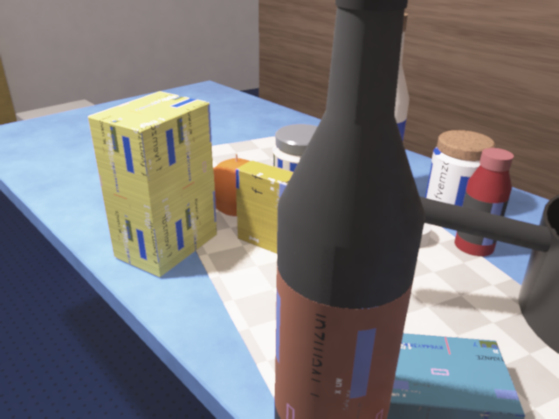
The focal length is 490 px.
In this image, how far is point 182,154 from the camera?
47.8 cm

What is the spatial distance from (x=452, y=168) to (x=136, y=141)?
361 mm

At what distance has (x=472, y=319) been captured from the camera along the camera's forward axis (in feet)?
1.489

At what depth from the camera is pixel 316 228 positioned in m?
0.228

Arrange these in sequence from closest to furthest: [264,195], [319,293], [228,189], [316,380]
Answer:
[319,293] → [316,380] → [264,195] → [228,189]

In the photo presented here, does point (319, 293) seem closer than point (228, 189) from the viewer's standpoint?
Yes

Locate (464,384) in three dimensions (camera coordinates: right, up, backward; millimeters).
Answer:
(133, -126, -353)

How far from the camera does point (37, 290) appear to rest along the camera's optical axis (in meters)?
1.686

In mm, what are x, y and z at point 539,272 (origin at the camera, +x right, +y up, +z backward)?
(227, -55, -429)

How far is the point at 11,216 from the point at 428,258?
2046 millimetres

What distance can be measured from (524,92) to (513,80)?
2.7 cm

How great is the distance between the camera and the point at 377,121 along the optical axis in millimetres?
217

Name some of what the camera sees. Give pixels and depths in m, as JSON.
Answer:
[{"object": "bottle", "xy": [486, 197], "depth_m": 0.507}, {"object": "jar", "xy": [455, 164], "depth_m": 0.575}, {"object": "box", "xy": [156, 178], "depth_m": 0.455}]

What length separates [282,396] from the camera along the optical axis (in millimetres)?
301

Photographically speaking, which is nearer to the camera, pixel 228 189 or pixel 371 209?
pixel 371 209

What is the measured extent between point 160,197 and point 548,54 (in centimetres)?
63.9

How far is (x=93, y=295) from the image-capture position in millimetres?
1667

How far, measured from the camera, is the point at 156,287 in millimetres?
490
